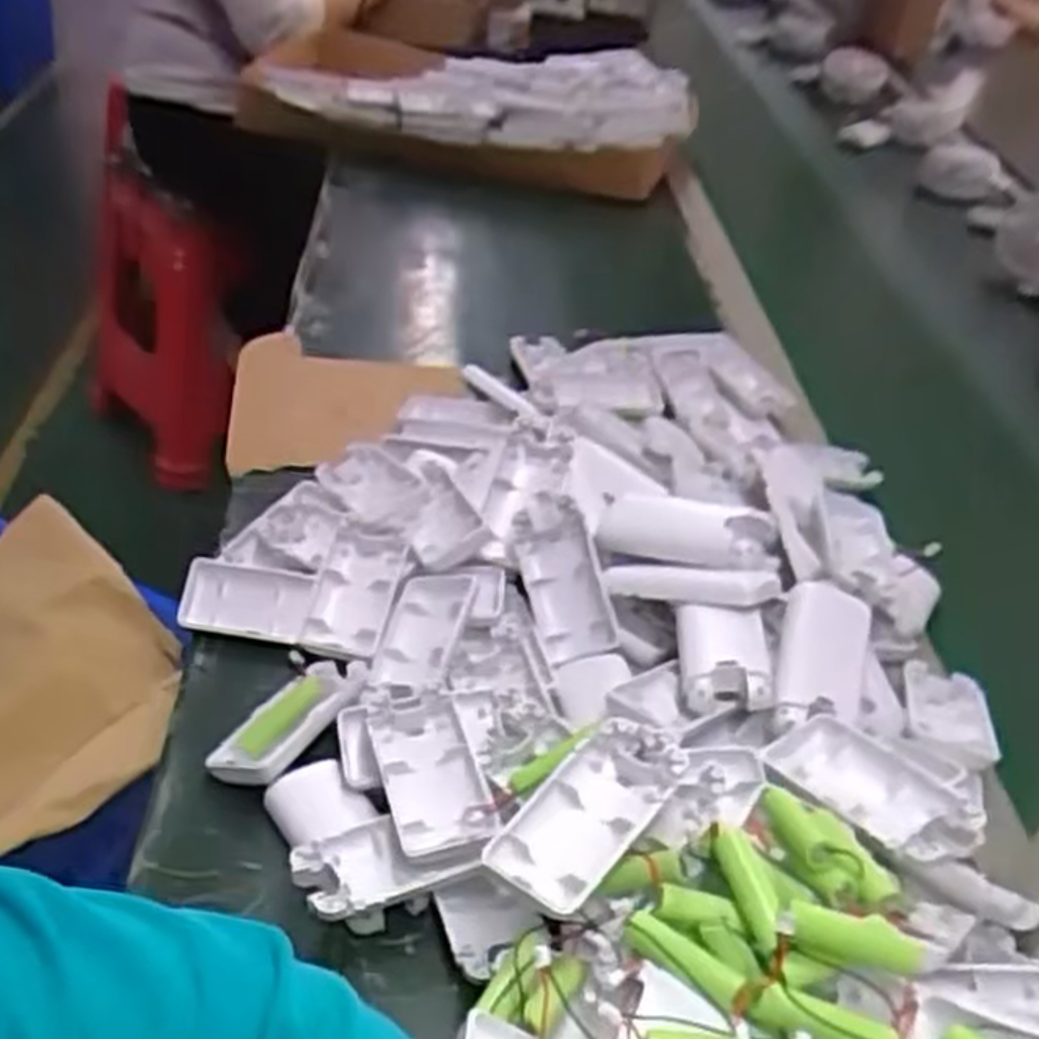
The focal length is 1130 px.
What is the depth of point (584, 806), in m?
0.463
